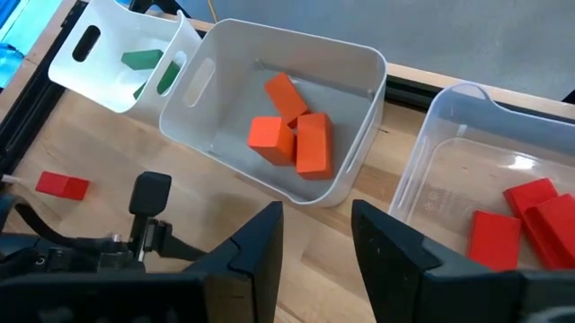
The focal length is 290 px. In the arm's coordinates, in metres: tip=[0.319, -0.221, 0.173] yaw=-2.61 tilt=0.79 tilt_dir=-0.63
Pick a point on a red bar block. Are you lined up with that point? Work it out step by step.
Red bar block: at (553, 212)
Where the gripper would land if it went straight down: (377, 247)
Error right in the image ~ 0.126 m
Error up in the image ~ 0.019 m
Image right, in the arm's axes = (cos(yaw), sin(yaw)) = (cos(-2.61), sin(-2.61)) = (-0.862, -0.507)
Image up, in the arm's axes = (-sin(yaw), cos(yaw)) = (0.507, -0.862)
Move = error right * image right + error up * image up = 0.126 * (-0.862, -0.507) + 0.019 * (0.507, -0.862) = (-0.099, -0.080) m
Target = tip + move = (0.319, -0.221) + (-0.099, -0.080) = (0.220, -0.301) m
Length of the move = sqrt((-0.099)**2 + (-0.080)**2) = 0.127 m
Lined up (within 0.02 m)? 0.127 >= 0.02, so no
